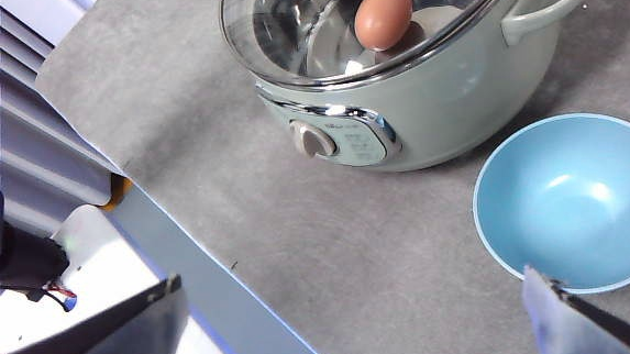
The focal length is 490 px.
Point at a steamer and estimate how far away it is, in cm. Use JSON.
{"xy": [439, 95], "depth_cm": 32.0}
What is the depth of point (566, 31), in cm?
41.8
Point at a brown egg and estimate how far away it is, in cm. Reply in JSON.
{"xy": [384, 14], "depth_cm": 39.3}
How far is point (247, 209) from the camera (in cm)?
47.5
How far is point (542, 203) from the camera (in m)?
0.359
